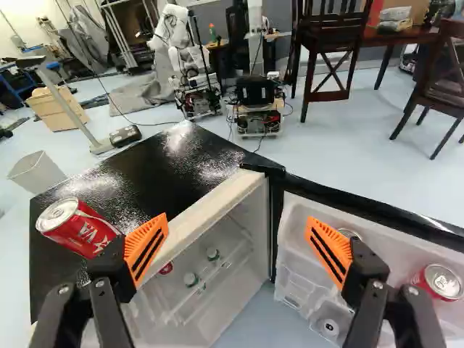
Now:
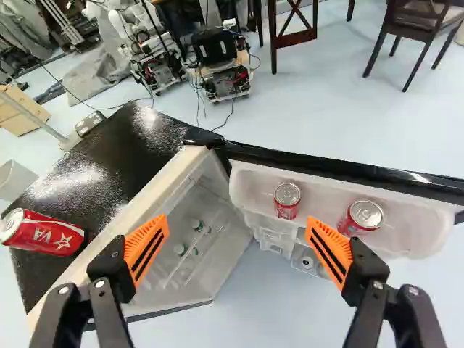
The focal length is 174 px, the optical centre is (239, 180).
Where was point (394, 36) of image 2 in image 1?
[422, 108]
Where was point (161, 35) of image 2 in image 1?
[208, 75]
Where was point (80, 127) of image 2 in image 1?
[114, 136]
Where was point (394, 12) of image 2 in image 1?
[426, 87]
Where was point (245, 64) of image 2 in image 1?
[279, 109]
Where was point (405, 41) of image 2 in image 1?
[433, 114]
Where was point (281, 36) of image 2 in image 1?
[315, 92]
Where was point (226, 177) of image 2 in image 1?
[268, 210]
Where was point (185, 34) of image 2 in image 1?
[226, 77]
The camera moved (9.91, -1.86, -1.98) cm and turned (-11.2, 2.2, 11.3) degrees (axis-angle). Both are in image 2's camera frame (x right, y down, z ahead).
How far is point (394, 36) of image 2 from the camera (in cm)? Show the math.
In image 1: (422, 108)
Lens distortion: too large to triangulate
Depth by eye ≈ 169.9 cm
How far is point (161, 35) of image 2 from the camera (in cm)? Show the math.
In image 1: (208, 75)
Lens distortion: small
With the camera's turn undone = (208, 75) rotated by (11.2, -2.2, -11.3) degrees = (169, 31)
Parallax in x = 169 - 161 = 8 px, too small to triangulate
Depth by eye ≈ 177.5 cm
